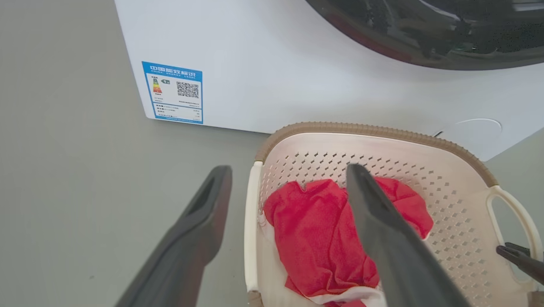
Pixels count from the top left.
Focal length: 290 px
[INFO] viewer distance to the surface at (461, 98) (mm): 339
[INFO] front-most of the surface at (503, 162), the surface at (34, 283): surface at (34, 283)
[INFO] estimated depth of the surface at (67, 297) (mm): 329
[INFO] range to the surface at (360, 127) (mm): 343
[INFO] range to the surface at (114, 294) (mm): 338
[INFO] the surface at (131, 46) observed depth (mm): 332
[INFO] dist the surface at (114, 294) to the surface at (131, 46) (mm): 282
